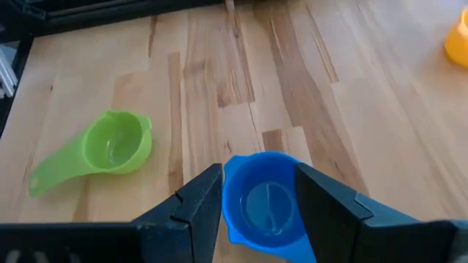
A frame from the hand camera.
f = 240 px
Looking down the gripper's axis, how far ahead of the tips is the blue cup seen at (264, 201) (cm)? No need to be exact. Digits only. 9
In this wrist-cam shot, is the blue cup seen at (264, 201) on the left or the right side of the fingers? right
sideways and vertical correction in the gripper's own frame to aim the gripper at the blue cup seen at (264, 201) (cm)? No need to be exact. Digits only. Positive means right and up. 1, -8
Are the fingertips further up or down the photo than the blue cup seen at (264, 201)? up
